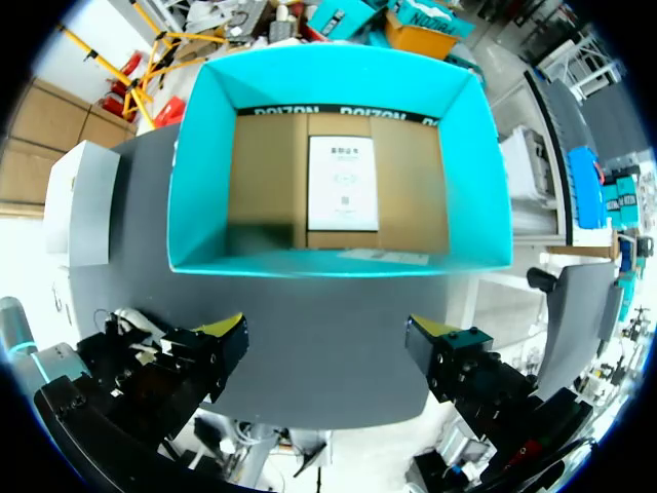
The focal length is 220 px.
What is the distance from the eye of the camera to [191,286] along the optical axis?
0.347 meters

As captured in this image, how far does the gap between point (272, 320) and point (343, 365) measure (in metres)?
0.151

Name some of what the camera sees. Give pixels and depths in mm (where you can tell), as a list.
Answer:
- teal box (339,262)
- white card (341,184): 346 mm

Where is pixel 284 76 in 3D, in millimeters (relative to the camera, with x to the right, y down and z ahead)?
(-65, -247, 246)

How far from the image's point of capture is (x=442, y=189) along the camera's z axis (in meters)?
0.345

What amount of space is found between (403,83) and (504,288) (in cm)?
45.0

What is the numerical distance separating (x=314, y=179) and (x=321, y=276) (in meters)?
0.205

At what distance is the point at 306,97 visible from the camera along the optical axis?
295mm

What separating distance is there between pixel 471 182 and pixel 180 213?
401 mm

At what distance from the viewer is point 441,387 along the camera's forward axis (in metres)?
0.066

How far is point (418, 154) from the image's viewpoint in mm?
343

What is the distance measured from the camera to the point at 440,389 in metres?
0.067

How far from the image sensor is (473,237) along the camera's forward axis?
27.9 centimetres

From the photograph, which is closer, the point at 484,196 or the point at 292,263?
the point at 292,263

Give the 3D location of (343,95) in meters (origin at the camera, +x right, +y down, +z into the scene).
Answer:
(0.023, -0.239, 0.290)

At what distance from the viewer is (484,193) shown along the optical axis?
0.806 feet

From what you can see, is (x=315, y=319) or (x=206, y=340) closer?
(x=206, y=340)
